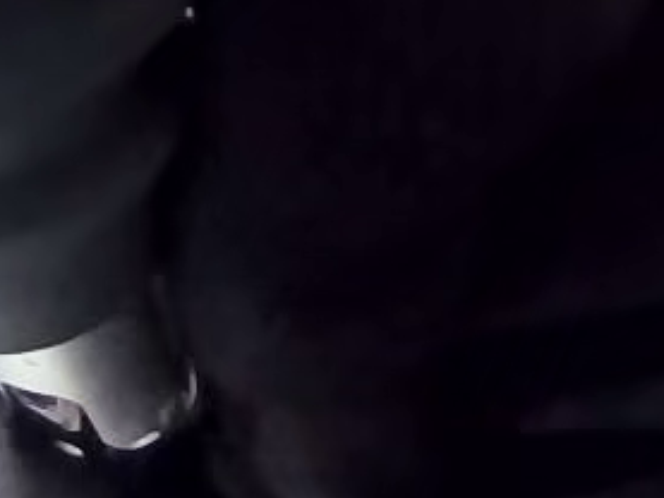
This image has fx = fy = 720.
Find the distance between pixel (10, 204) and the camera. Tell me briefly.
Seen from the camera, pixel (10, 204) lies at a depth of 65 mm.
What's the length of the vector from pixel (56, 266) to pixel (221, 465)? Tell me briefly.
The 3D distance between pixel (56, 266) and pixel (221, 465) comes to 45 mm.
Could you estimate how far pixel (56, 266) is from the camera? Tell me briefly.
Pixel (56, 266) has a depth from the camera of 68 mm.
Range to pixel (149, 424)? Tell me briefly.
Measured from the camera, pixel (149, 424) is 97 mm away.
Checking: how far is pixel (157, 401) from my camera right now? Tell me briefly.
Relative to the camera, pixel (157, 401) sits at a depth of 93 mm.
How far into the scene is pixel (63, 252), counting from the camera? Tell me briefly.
In camera coordinates, pixel (63, 252) has a depth of 68 mm.
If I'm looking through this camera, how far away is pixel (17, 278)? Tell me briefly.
Looking through the camera, pixel (17, 278) is about 68 mm away.
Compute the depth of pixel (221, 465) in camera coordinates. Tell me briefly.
The distance between the lens and pixel (221, 465) is 100 mm.
